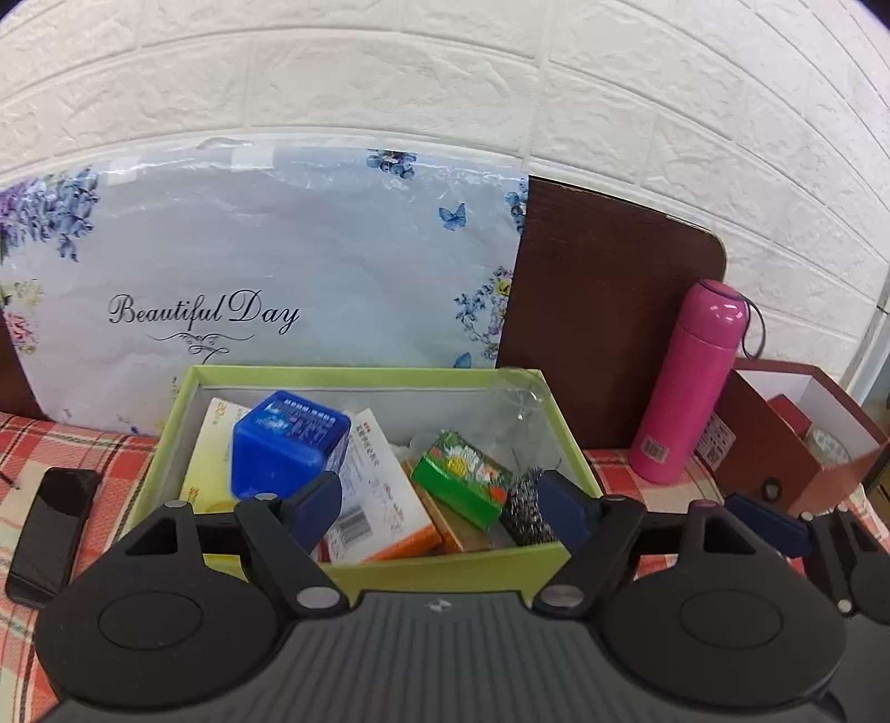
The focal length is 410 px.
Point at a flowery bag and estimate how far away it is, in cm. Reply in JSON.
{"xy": [262, 290], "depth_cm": 27.2}
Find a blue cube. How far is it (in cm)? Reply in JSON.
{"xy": [287, 442], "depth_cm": 20.0}
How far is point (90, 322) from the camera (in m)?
0.258
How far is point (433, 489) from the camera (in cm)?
25.5
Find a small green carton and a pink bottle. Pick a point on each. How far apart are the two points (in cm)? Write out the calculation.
Small green carton: pixel (465, 479), depth: about 25.7 cm
Pink bottle: pixel (693, 384), depth: about 30.9 cm
Gap in the image plane: about 21.0 cm
Depth gap = 30.9 - 25.7 = 5.2 cm
Straight-line distance = sqrt(gap in the image plane^2 + depth gap^2) = sqrt(21.0^2 + 5.2^2) = 21.6 cm
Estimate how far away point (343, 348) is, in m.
0.306
